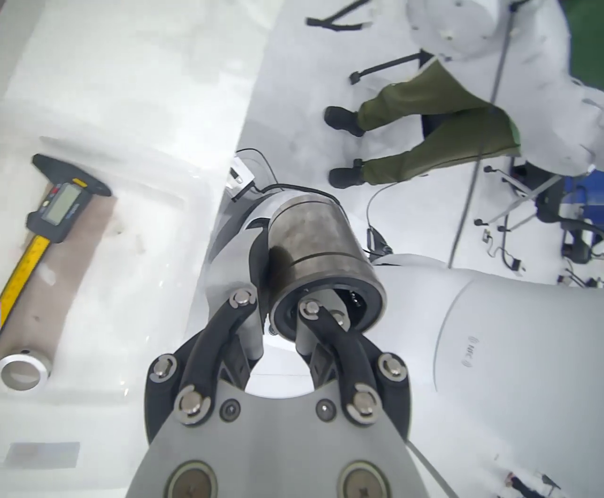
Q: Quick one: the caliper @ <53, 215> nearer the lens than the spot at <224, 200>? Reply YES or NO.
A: YES.
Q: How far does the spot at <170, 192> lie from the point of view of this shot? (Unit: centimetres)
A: It's 26.2 cm away.
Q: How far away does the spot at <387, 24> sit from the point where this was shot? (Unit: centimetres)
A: 127.8 cm from the camera.
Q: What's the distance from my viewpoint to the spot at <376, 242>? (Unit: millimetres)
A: Looks like 952 mm.
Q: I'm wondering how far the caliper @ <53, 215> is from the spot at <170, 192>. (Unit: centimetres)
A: Just about 11.1 cm.
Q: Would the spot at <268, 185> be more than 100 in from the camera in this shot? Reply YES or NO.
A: NO.
